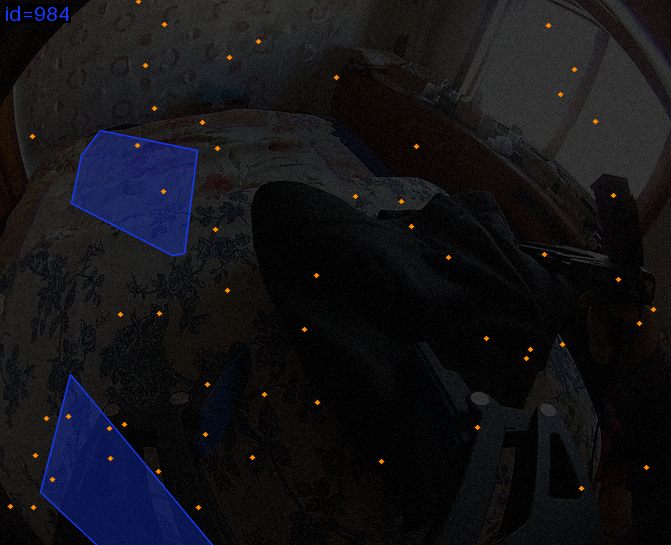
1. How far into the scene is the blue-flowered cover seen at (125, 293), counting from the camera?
Its depth is about 12 cm.
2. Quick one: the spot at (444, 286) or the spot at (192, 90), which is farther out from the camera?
The more distant is the spot at (192, 90).
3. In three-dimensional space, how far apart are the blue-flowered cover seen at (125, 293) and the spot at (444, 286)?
About 18 cm.
